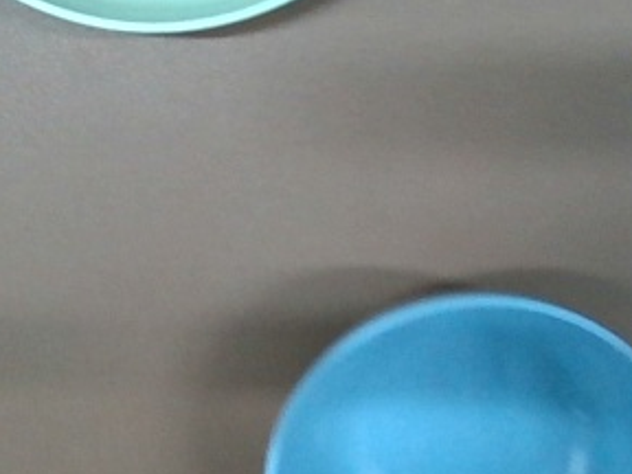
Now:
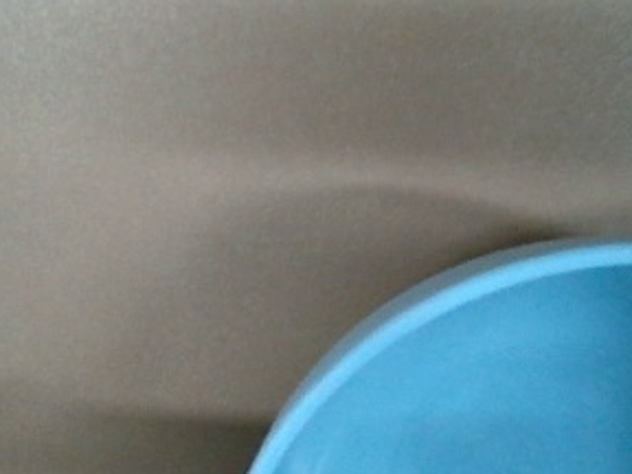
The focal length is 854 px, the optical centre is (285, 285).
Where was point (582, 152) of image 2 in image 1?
[458, 197]
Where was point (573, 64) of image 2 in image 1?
[448, 149]
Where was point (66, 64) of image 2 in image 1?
[165, 164]
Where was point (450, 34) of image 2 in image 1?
[378, 136]
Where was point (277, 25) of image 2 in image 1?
[281, 136]
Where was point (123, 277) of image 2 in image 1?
[200, 283]
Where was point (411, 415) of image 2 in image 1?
[372, 356]
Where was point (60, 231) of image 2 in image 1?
[163, 258]
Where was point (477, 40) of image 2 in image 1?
[393, 139]
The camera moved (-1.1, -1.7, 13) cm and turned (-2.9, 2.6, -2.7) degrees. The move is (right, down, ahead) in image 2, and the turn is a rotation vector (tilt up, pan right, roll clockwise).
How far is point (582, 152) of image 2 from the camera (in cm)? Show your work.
Same point in image 1: (458, 197)
Lens distortion: small
Without the rotation = (458, 197) rotated by (2.9, -2.6, 2.7) degrees = (424, 161)
Parallax in x = 424 - 582 = -158 px
Pixels from centre = 424 - 285 = 139 px
Depth = (focal length * move right - pixels from centre * move ahead) / parallax = (854 * (-1.1) - 139 * 13) / (-158) = (-939.4 - 1807) / (-158) = -2746.4 / (-158) = 17.4 cm
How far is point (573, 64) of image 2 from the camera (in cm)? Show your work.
Same point in image 1: (448, 149)
Lens distortion: small
Without the rotation = (448, 149) rotated by (2.9, -2.6, 2.7) degrees = (417, 112)
Parallax in x = 417 - 573 = -156 px
Pixels from centre = 417 - 285 = 132 px
Depth = (focal length * move right - pixels from centre * move ahead) / parallax = (854 * (-1.1) - 132 * 13) / (-156) = (-939.4 - 1716) / (-156) = -2655.4 / (-156) = 17.0 cm
